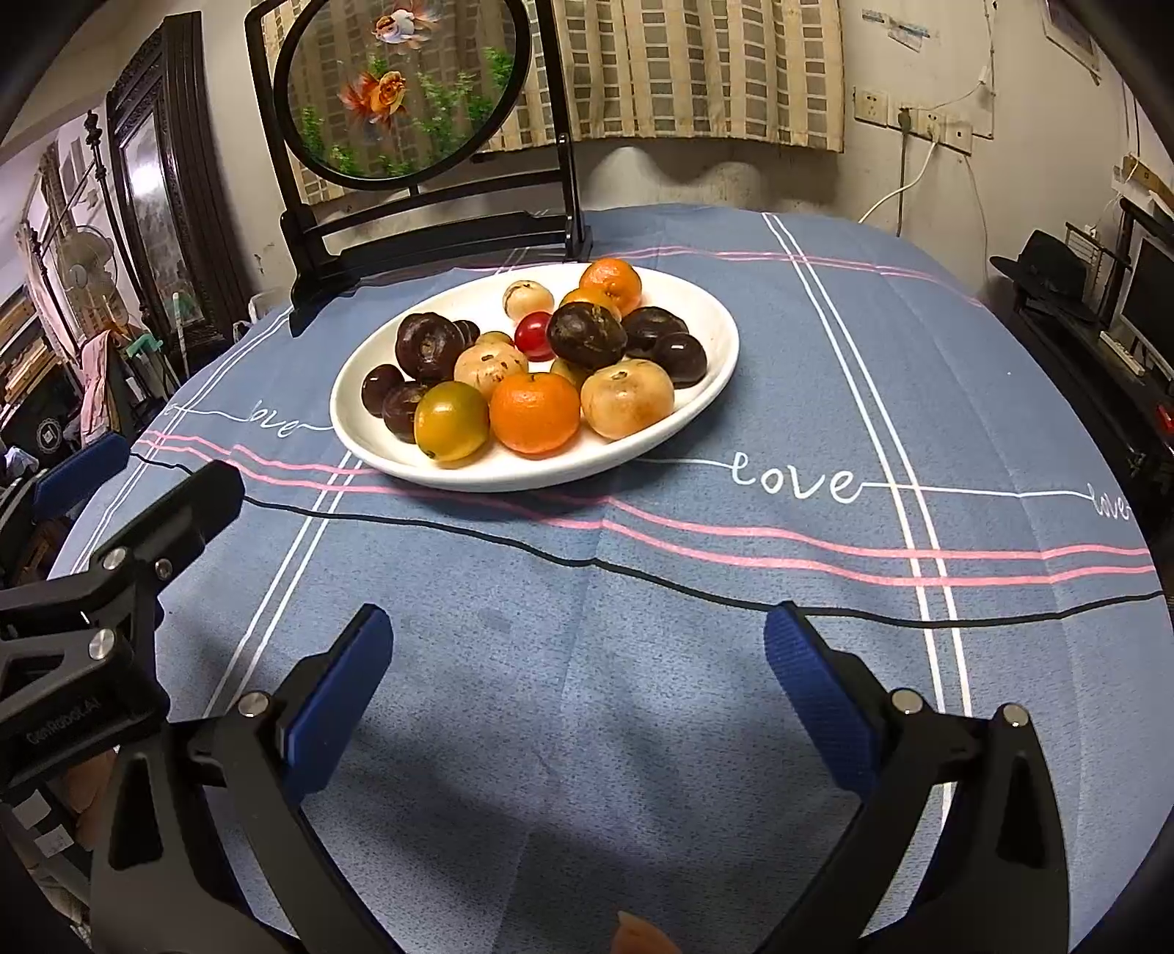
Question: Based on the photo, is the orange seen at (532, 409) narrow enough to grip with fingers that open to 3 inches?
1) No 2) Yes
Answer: 2) Yes

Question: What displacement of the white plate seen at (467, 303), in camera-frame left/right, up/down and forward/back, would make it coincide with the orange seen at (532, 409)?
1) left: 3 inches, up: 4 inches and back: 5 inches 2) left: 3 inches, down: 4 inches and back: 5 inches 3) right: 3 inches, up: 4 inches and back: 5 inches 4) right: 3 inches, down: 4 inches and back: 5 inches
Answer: 4) right: 3 inches, down: 4 inches and back: 5 inches

